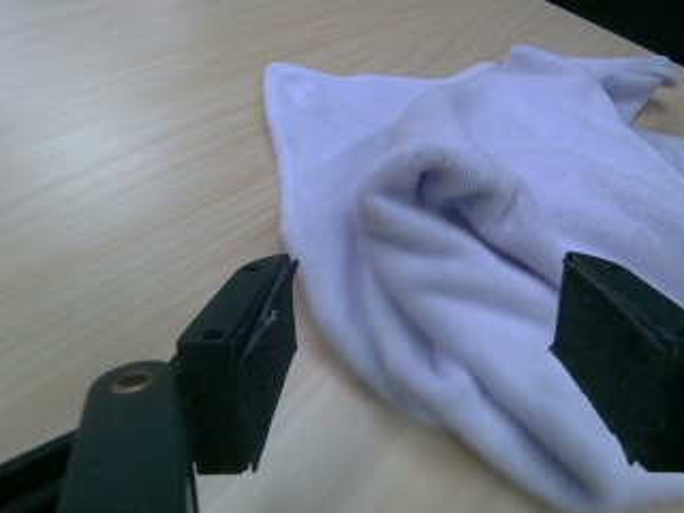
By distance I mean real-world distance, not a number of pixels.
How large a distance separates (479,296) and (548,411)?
4.6 centimetres

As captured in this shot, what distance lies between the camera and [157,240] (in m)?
0.203

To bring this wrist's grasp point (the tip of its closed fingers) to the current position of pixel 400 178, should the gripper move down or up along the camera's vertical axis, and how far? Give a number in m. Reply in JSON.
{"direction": "up", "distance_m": 0.038}

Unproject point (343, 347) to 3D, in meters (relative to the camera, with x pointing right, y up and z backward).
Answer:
(0.001, -0.035, -0.178)

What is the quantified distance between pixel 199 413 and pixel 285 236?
0.459 ft

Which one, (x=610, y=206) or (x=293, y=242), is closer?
(x=610, y=206)

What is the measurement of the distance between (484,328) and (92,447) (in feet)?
0.440

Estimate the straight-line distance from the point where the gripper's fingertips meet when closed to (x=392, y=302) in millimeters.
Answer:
71

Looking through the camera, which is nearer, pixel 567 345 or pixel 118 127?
pixel 567 345

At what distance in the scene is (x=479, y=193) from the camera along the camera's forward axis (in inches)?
6.78

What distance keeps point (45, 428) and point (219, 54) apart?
0.794ft

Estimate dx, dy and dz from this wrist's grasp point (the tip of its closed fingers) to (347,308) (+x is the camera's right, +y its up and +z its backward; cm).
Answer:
(-1.7, -1.3, -7.3)

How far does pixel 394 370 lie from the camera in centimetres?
16.9

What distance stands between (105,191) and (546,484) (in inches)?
8.41

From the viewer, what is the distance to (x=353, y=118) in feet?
0.917

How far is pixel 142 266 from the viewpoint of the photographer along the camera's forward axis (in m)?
0.193

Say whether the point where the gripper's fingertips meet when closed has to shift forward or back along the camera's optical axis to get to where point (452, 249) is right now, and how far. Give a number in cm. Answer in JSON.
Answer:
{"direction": "forward", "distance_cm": 6.2}

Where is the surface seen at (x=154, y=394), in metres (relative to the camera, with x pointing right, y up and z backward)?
(-0.025, -0.019, -0.066)

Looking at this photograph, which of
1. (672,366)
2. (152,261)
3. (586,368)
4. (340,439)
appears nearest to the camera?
(672,366)

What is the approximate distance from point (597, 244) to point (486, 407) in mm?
73

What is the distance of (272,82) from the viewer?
29.1 centimetres

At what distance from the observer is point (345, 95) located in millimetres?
294

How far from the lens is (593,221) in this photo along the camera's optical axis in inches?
6.51

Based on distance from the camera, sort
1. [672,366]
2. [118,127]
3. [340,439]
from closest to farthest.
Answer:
[672,366], [340,439], [118,127]

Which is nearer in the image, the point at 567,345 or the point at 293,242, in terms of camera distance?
the point at 567,345

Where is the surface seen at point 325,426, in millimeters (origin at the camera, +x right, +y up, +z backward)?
(-5, -59, -163)

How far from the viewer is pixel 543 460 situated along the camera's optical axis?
151 millimetres
